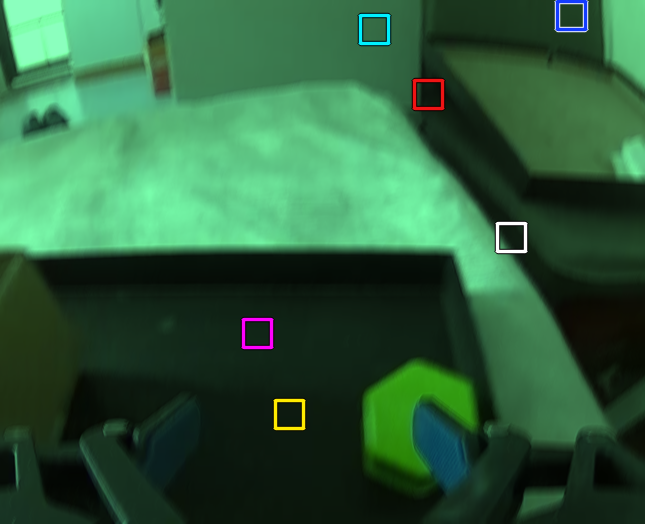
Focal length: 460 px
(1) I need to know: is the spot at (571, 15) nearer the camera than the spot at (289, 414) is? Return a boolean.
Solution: False
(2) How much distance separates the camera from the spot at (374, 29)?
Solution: 1396 millimetres.
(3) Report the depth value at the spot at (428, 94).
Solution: 651 millimetres.
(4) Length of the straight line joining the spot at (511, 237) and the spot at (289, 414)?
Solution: 292 millimetres.
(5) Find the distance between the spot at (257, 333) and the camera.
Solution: 272 millimetres.
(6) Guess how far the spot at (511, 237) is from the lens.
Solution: 416 millimetres.
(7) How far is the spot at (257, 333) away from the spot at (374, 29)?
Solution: 1415 millimetres.
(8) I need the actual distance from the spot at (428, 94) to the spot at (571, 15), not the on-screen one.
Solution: 340 millimetres.
